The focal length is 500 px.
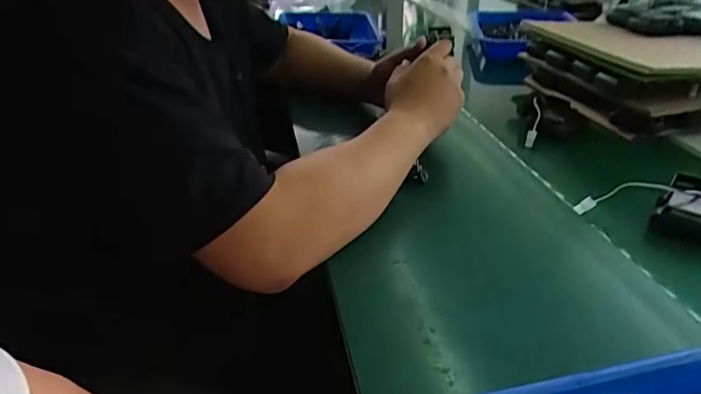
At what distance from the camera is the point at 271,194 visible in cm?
43.1

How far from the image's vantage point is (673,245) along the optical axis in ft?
1.765

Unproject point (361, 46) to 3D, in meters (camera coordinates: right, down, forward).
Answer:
(0.023, -0.328, 1.081)

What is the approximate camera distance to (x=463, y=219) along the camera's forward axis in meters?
0.590

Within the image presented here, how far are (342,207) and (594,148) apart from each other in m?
0.494

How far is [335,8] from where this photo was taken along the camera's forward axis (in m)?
1.450

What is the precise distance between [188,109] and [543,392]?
36.2 centimetres

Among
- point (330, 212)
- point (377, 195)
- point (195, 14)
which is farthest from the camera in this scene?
point (195, 14)

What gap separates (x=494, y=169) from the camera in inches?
22.06

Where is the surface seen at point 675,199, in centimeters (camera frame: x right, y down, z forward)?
(35.3, 0.3, 54.5)

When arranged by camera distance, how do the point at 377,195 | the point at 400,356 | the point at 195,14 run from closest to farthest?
the point at 400,356
the point at 377,195
the point at 195,14

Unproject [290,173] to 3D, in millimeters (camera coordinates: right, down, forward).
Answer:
(-58, -23, 474)

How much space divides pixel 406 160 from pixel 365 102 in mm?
285

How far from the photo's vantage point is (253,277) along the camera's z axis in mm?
456

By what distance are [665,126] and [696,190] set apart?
204 mm

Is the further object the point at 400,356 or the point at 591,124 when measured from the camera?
the point at 591,124

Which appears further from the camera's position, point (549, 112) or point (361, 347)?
point (549, 112)

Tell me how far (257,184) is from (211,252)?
0.076m

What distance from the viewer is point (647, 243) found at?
1.817 ft

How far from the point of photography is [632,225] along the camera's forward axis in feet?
1.838

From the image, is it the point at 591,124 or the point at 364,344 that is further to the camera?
the point at 591,124

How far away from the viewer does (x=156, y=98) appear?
44.0cm

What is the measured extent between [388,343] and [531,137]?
1.373 feet
